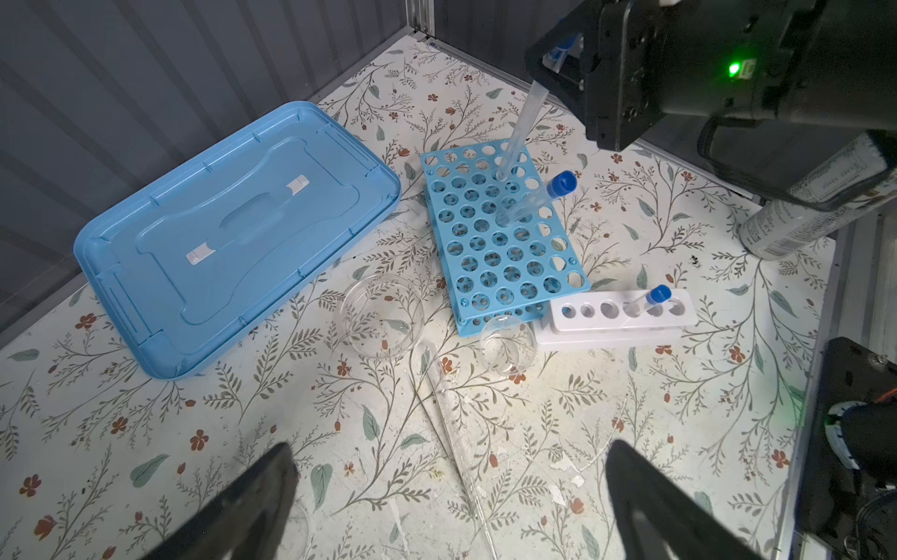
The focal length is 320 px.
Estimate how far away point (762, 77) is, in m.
0.133
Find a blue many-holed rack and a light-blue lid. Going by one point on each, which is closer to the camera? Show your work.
Blue many-holed rack: pixel (512, 267), depth: about 31.1 cm
Light-blue lid: pixel (201, 253), depth: about 37.5 cm
Depths: 31.1 < 37.5
Answer: blue many-holed rack
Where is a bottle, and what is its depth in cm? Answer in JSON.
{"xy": [558, 187], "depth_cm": 23.4}
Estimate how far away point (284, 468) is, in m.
0.089
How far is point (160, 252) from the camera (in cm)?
37.5
